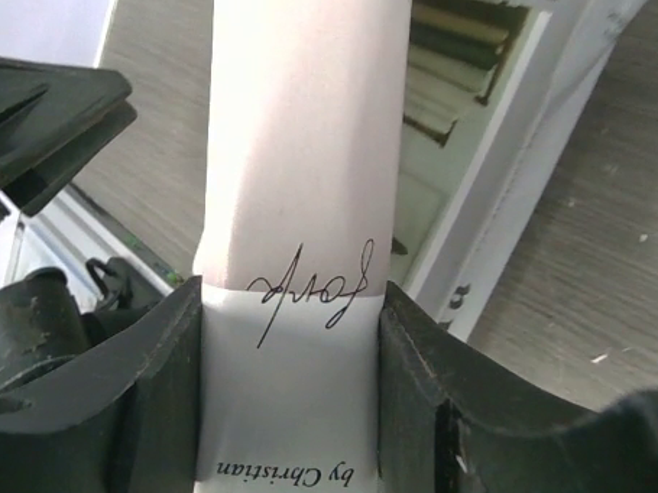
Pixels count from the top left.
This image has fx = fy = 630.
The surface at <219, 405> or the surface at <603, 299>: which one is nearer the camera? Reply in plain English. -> Between the surface at <219, 405> and the surface at <603, 299>, the lens is nearest to the surface at <219, 405>.
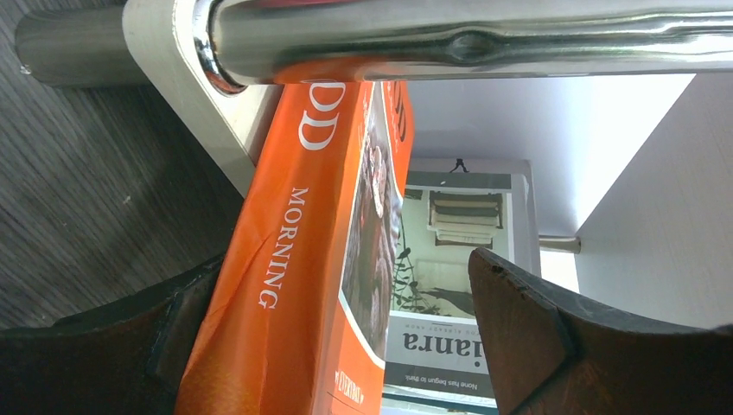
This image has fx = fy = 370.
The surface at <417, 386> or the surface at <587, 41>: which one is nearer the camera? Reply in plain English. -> Between the surface at <417, 386> and the surface at <587, 41>, the lens is nearest to the surface at <587, 41>.
